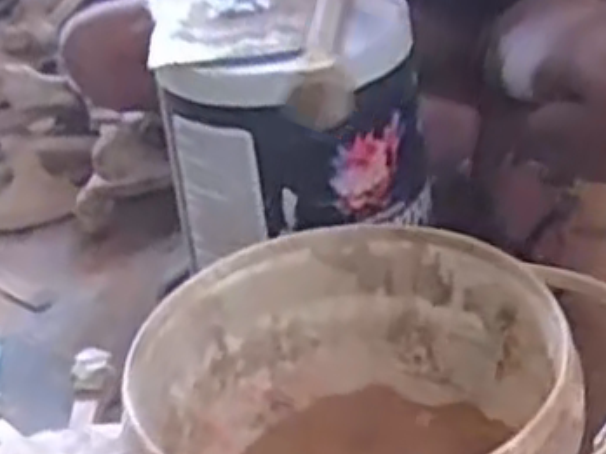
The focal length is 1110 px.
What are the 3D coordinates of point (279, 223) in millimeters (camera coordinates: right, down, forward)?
(-23, -3, 1126)

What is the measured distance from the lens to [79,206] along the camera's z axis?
1549mm

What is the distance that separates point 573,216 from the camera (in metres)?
1.433

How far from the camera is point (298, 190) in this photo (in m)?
1.111

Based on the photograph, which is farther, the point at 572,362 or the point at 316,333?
the point at 316,333

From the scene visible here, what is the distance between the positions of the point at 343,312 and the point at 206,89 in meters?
0.298

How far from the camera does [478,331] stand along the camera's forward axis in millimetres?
837

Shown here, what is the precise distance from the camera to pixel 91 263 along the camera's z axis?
1465 mm

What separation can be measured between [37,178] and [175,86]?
0.605 metres

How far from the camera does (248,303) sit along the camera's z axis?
2.838 feet

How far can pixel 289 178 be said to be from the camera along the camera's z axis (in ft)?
3.610

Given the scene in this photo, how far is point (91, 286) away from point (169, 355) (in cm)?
63.5

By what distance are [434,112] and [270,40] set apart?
0.320 m

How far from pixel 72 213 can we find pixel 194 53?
0.533 metres

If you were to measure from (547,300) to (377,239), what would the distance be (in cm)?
14.8

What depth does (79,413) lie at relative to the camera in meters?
1.185

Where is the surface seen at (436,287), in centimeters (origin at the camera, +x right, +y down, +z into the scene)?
(10.2, 4.7, 84.7)

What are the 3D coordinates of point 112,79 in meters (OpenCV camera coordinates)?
(-0.249, -0.193, 1.484)

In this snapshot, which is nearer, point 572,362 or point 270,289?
point 572,362

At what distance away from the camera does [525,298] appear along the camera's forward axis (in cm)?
79.2
